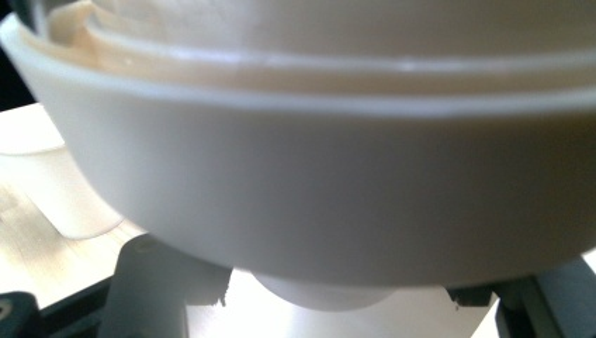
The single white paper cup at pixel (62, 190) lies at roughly 21 centimeters from the camera.
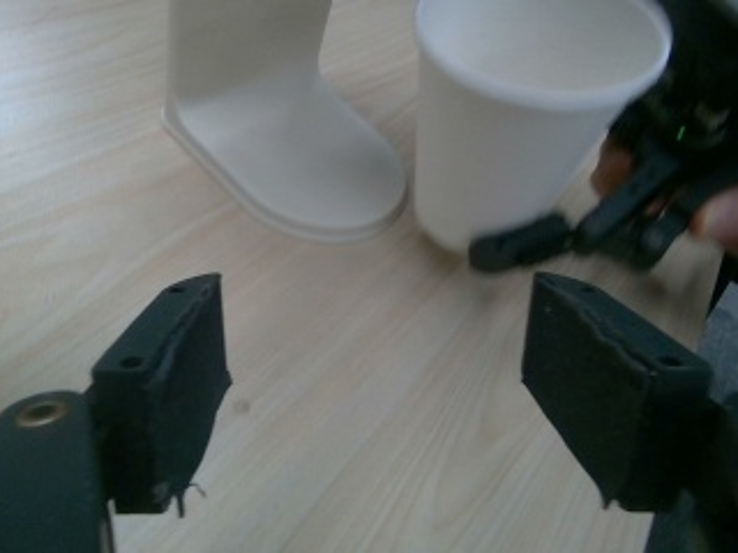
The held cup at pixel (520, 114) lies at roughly 16 centimeters from the camera.
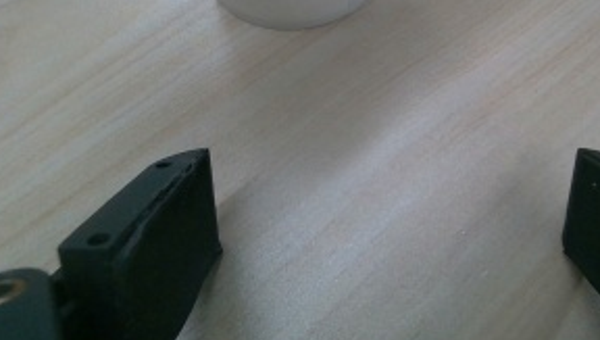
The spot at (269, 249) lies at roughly 11 centimeters from the camera.
